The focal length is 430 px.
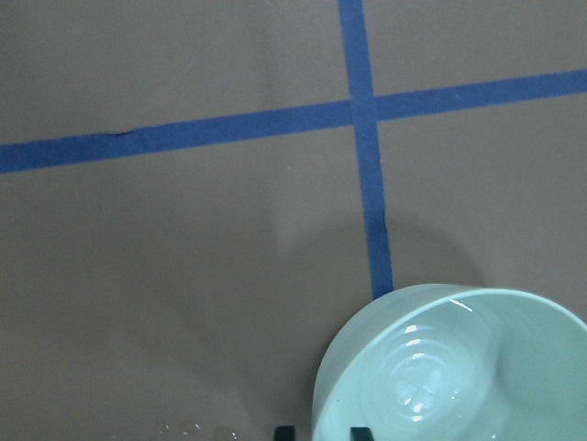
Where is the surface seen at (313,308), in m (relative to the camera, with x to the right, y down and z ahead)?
(0.008, 0.037, 0.182)

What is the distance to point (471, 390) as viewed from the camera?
0.646ft

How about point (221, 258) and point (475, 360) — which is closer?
point (221, 258)

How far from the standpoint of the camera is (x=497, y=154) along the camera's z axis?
0.606 ft

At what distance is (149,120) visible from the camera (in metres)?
0.160

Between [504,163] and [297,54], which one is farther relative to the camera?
[504,163]

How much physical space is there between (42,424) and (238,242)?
0.356ft

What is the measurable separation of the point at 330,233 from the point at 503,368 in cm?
10.1

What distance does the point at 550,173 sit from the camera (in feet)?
0.624

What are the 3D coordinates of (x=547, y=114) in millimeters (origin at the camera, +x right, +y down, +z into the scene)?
(111, -47, 186)

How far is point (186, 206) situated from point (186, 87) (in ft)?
0.147

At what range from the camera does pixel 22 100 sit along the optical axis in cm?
15.2

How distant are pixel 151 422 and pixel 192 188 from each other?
0.329ft

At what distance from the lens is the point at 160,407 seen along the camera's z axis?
179 millimetres

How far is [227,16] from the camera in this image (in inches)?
6.24

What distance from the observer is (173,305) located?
173mm

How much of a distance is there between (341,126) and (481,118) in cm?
6.2

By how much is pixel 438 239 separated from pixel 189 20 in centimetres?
13.4

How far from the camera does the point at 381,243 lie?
183 millimetres

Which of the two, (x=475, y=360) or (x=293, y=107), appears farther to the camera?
(x=475, y=360)

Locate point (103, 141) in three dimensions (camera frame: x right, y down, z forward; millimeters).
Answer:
(-71, -30, 159)
